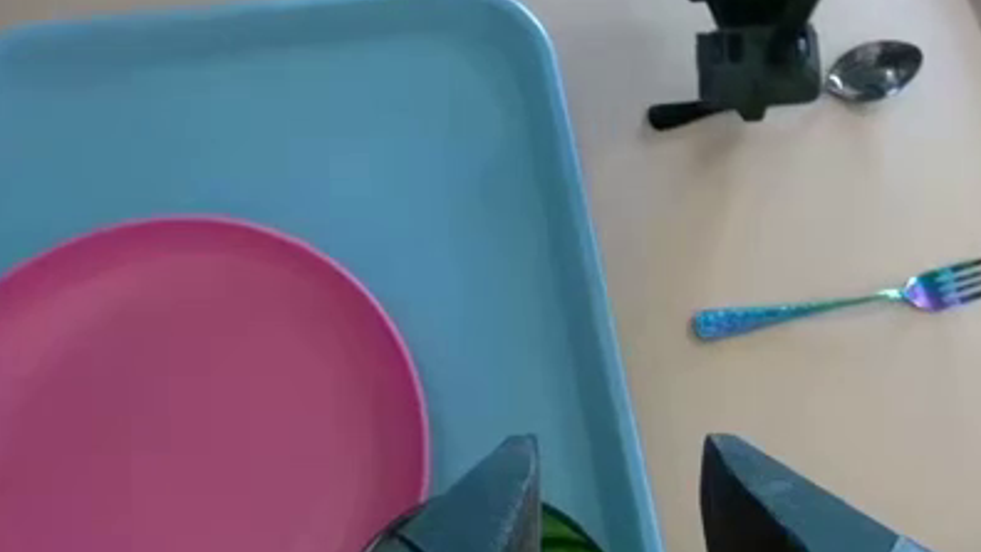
(1) If the image were mistakenly rotated a full 360 degrees, which side of centre would the plate @ 152,454 land on, left or right?
Solution: left
(2) Moving the plate @ 152,454 which way, left or right, would make it more off-centre in the picture?
Solution: left
